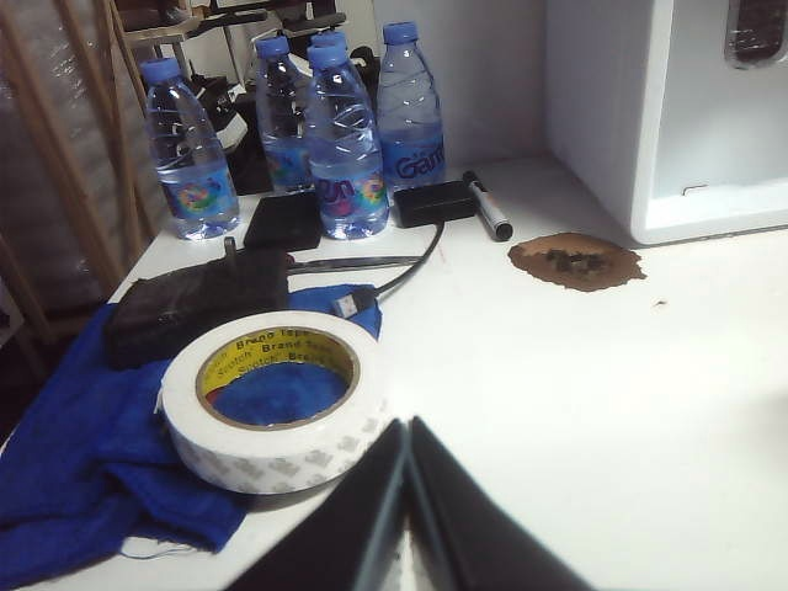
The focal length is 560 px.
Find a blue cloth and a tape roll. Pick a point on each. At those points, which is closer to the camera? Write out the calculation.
Blue cloth: pixel (94, 477), depth ≈ 29.0 cm
Tape roll: pixel (239, 456), depth ≈ 26.0 cm
Compare the depths: 26.0 < 29.0
Answer: tape roll
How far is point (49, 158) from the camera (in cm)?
149.9
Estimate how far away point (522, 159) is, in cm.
62.3
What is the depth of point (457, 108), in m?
0.631
